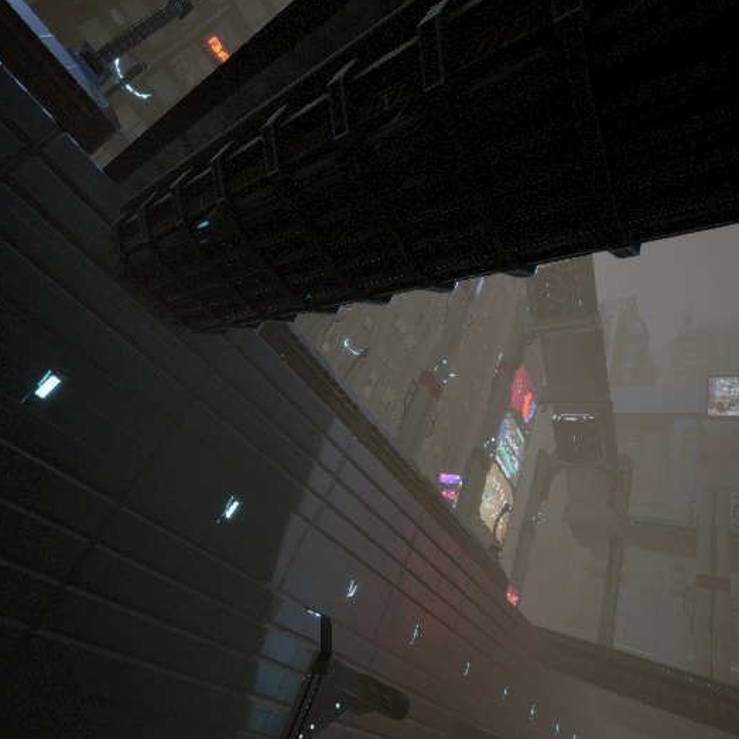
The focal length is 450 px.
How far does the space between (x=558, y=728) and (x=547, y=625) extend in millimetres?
32544

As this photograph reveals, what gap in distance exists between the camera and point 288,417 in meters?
14.4

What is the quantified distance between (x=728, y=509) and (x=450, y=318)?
102 feet

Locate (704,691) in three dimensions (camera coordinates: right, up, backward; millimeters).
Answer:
(19041, -18395, -24985)

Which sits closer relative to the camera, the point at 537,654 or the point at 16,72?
the point at 16,72

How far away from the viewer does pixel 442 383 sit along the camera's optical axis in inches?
1211

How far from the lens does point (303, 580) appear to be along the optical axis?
48.2ft

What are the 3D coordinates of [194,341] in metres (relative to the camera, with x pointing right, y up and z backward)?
(-4.70, 0.72, -12.06)

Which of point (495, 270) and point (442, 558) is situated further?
point (442, 558)

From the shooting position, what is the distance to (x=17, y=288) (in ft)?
29.9

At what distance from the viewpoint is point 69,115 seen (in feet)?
34.7

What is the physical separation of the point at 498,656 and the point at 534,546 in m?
47.5

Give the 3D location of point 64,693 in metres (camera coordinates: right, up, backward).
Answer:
(-6.66, -7.07, -9.19)

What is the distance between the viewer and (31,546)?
8.85 meters

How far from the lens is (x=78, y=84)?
10.8m

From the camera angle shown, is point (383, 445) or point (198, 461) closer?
point (198, 461)

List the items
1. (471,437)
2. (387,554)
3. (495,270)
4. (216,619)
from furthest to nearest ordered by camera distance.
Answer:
(471,437)
(387,554)
(216,619)
(495,270)

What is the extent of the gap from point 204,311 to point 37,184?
13.7 ft

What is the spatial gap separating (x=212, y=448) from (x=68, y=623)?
16.3ft

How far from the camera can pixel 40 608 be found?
885 centimetres

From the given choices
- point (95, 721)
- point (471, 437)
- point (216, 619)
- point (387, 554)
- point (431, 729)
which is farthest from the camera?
point (471, 437)

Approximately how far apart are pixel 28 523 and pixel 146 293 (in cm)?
547

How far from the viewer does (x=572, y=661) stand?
29.0m
